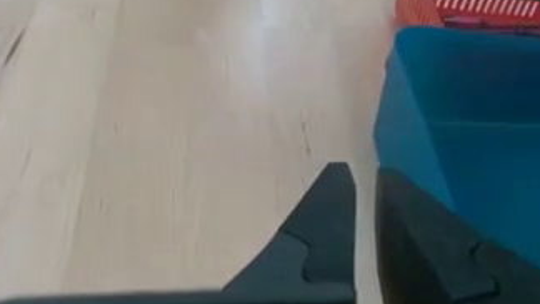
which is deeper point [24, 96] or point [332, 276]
In terms of distance to the camera, between point [24, 96] and point [332, 276] the larger belongs to point [24, 96].
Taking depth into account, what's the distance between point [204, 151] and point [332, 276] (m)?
Point [332, 276] lies at a distance from point [204, 151] of about 0.231m.
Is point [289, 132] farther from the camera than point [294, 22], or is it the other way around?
Of the two, point [289, 132] and point [294, 22], the farther is point [294, 22].
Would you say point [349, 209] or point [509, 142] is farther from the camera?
Of point [349, 209] and point [509, 142], the one farther from the camera is point [509, 142].
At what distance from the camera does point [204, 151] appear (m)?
Along the camera's viewing axis, point [204, 151] is 0.292m out.
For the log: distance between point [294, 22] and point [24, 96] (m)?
The estimated distance from point [24, 96] to point [294, 22] is 0.174m.
